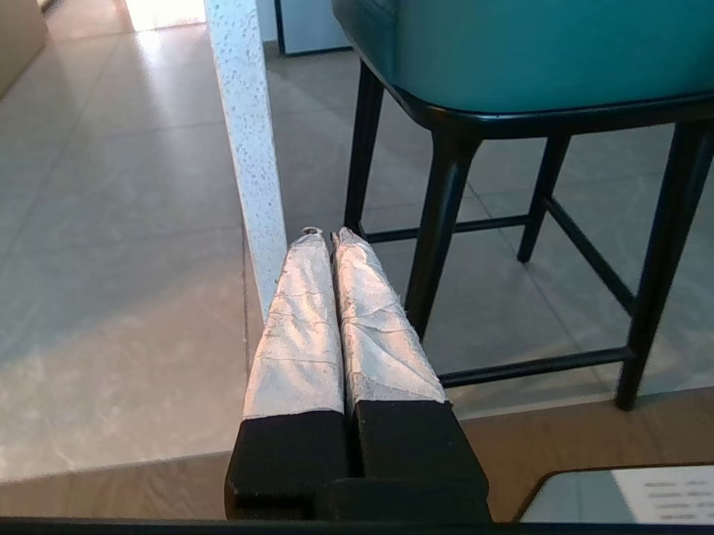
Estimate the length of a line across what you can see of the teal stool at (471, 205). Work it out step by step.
Actual size ≈ 49.3 cm
Opposite edges: (346, 205), (696, 205)
Size in pixels = 696 − 346 = 350 px
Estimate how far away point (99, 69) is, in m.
2.14
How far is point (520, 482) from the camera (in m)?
0.73
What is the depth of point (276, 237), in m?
0.51
